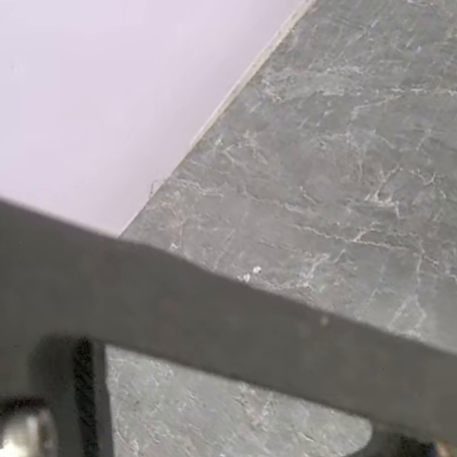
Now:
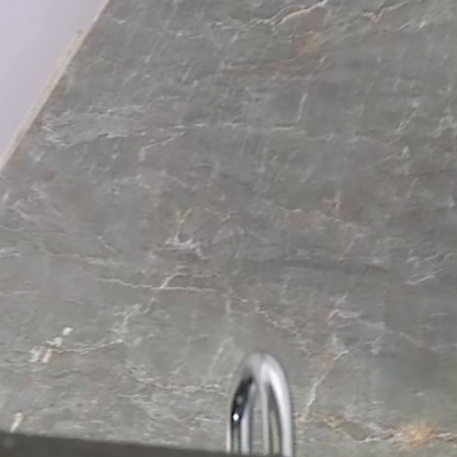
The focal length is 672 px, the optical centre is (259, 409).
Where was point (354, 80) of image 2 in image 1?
out of view
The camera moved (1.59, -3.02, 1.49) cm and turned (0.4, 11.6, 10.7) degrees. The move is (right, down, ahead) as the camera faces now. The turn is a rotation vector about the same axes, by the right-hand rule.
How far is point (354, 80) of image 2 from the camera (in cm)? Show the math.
Same point in image 1: out of view, so can't triangulate
Depth by eye ≈ 44.0 cm
